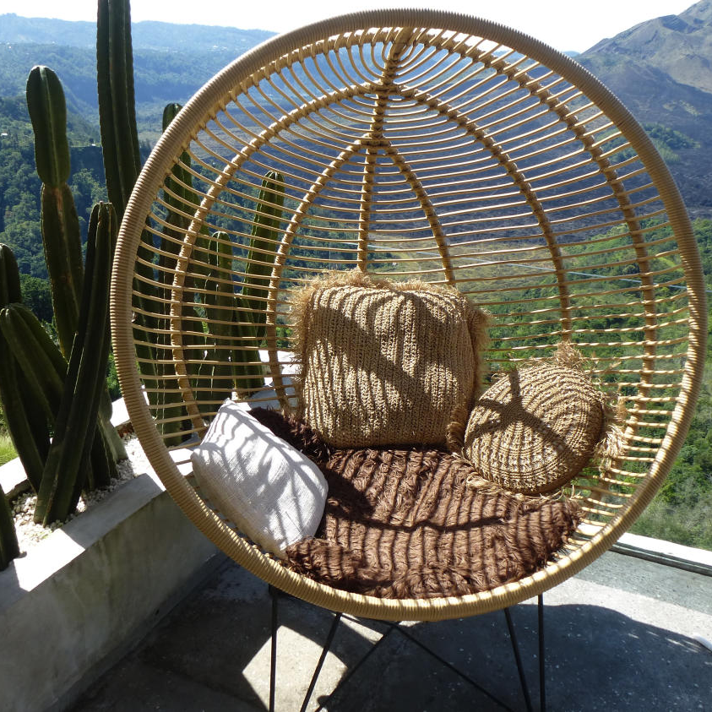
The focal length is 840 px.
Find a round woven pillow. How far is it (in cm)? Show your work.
Location: (536, 427)
Opposite edges: (473, 465), (597, 391)
Apparent size = sqrt((597 - 473)**2 + (465 - 391)**2) = 144 px
Physical size ~ 28.9 cm
Distance from the camera = focal length * physical size / apparent size = 840 * 28.9 / 144 = 168.6 cm
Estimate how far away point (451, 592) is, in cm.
137.0
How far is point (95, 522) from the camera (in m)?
1.550
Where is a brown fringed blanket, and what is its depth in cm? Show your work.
Location: (416, 522)
Opposite edges: (252, 412), (555, 551)
Apparent size = sqrt((555 - 252)**2 + (551 - 412)**2) = 333 px
Physical size ~ 60.3 cm
Distance from the camera = focal length * physical size / apparent size = 840 * 60.3 / 333 = 152.1 cm
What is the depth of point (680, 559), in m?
1.926
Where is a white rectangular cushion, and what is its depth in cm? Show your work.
Location: (259, 480)
Opposite edges: (210, 425), (308, 535)
Apparent size = sqrt((308 - 210)**2 + (535 - 425)**2) = 147 px
Physical size ~ 26.7 cm
Distance from the camera = focal length * physical size / apparent size = 840 * 26.7 / 147 = 152.6 cm
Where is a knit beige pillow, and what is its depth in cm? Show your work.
Location: (384, 361)
Opposite edges: (291, 335), (474, 382)
Apparent size = sqrt((474 - 291)**2 + (382 - 335)**2) = 189 px
Physical size ~ 40.9 cm
Distance from the camera = focal length * physical size / apparent size = 840 * 40.9 / 189 = 181.8 cm
